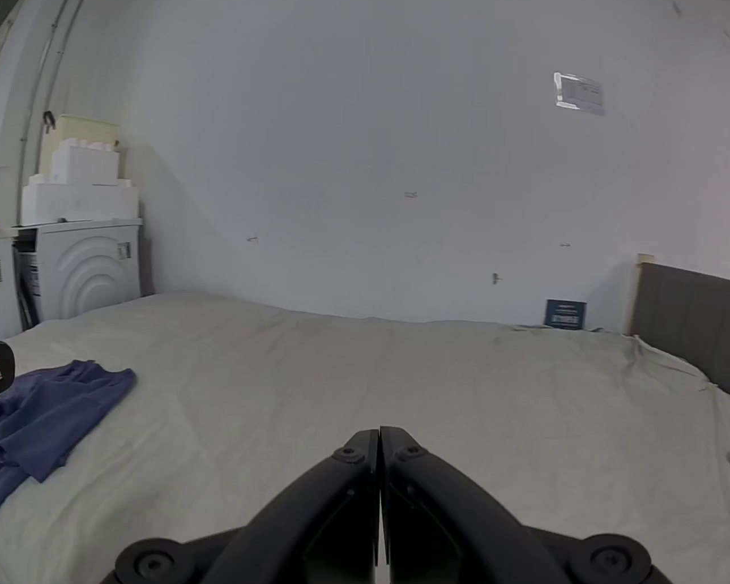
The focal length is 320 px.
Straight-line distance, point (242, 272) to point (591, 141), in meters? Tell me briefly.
The straight-line distance between point (242, 272) and point (591, 141) is 1.531 meters.

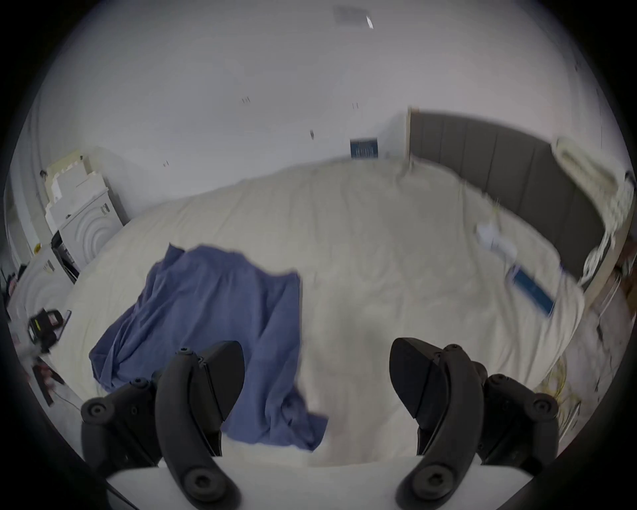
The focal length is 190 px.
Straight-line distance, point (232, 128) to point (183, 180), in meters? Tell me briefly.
The straight-line distance between point (232, 128) and point (183, 180) is 0.475 meters.

